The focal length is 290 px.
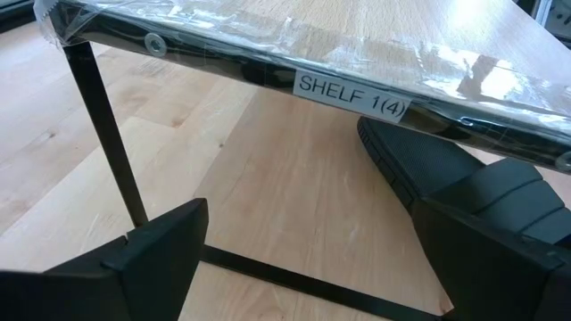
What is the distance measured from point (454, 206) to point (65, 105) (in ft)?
1.166

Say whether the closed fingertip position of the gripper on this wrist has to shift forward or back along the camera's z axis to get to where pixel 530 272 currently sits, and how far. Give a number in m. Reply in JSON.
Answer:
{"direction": "back", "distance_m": 0.048}

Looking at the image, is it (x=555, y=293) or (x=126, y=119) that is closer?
(x=555, y=293)

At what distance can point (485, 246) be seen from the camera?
0.073 m

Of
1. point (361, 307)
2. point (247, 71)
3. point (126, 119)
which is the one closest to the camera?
point (247, 71)

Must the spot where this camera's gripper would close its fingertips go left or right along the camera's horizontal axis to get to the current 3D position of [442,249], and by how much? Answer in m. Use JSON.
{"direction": "right", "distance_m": 0.038}

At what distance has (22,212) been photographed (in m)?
0.200

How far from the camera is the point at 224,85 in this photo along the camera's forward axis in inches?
13.51

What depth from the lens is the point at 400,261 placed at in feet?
0.716

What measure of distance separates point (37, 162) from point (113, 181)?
6.4cm

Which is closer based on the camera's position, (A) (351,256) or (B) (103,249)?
(B) (103,249)

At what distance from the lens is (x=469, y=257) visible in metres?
0.079

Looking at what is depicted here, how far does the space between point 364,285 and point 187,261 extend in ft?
0.494

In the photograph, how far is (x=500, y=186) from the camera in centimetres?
21.1

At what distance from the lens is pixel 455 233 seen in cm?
8.4

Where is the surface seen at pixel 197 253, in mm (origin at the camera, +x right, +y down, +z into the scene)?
(-30, 30, 97)

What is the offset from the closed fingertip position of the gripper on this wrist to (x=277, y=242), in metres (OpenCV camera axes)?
(-0.018, 0.039, 0.105)

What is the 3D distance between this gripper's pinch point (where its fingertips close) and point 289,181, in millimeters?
147

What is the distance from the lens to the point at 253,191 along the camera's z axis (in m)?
0.244

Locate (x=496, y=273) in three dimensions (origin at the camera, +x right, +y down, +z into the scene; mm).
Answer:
(52, 27, 71)

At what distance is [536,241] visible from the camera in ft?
0.235

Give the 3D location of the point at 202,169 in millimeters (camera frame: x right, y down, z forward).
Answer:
(-74, 6, 251)

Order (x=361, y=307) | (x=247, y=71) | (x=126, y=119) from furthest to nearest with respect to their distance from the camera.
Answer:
(x=126, y=119), (x=361, y=307), (x=247, y=71)

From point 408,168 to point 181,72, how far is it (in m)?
0.277

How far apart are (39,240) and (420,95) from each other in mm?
239

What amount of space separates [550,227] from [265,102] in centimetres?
27.2
